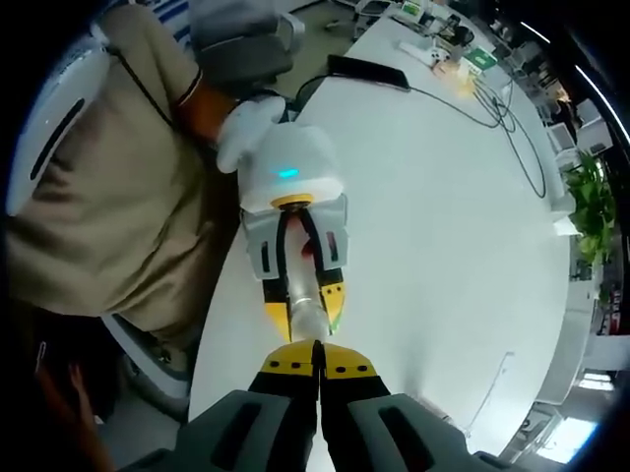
- point (313, 308) camera distance: 18 cm
- measured depth of point (328, 129): 26 cm
- point (448, 90) distance from point (349, 79): 28 cm
- nearer of point (448, 90) and point (459, 244): Point (459, 244)
- camera-to-point (349, 79) distance: 29 cm
- camera depth of point (477, 114): 36 cm
- camera-to-point (289, 322) distance: 18 cm
